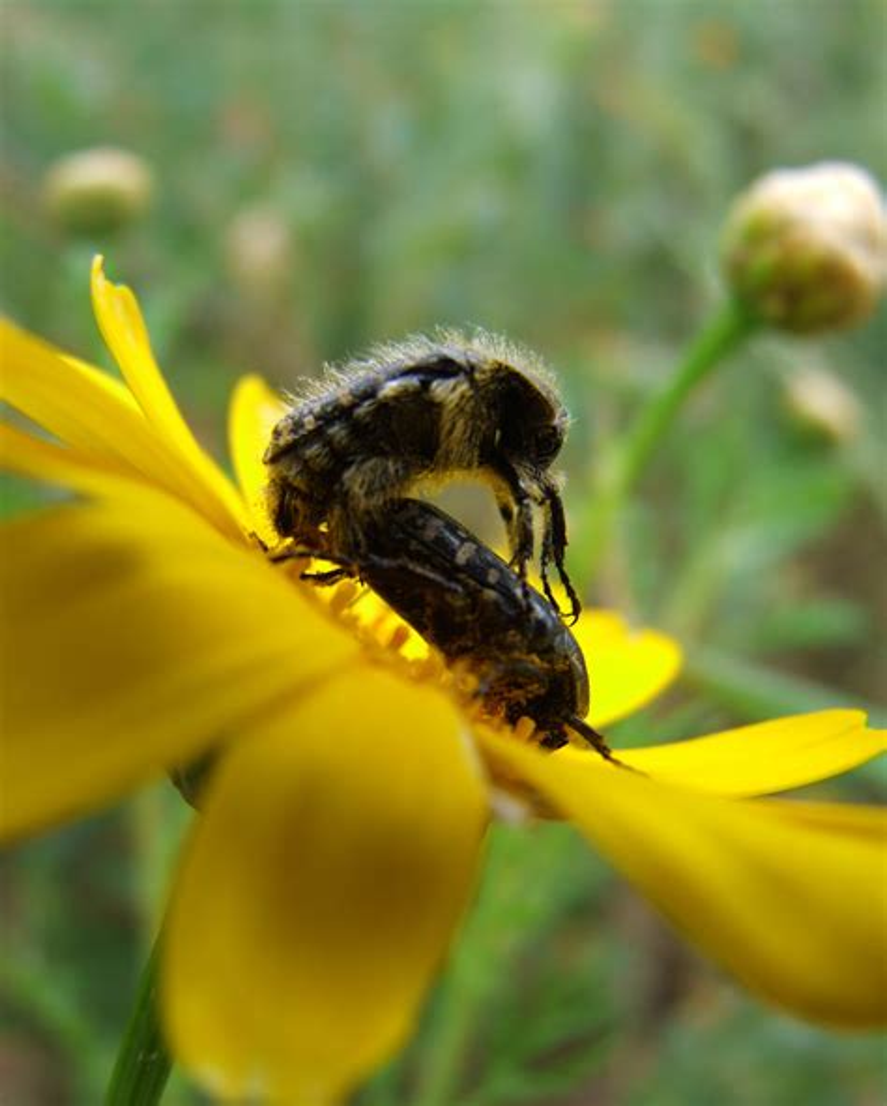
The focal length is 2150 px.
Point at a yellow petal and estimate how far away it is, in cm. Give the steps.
Position in the image: (159, 397)
Endpoints: (92, 268), (234, 530)
Span in pixels = sqrt((234 - 92)**2 + (530 - 268)**2) = 298 px
True span ~ 1.1 cm
Depth = focal length * true span / span in pixels = 2150 * 1.1 / 298 = 7.9 cm
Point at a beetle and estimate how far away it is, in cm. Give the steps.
Position in the image: (478, 618)
Endpoints: (373, 521), (612, 756)
Span in pixels = sqrt((612 - 373)**2 + (756 - 521)**2) = 335 px
True span ~ 1.2 cm
Depth = focal length * true span / span in pixels = 2150 * 1.2 / 335 = 7.7 cm
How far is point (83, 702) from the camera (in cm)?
5.6
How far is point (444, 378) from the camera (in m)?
0.074
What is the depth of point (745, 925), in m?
0.055
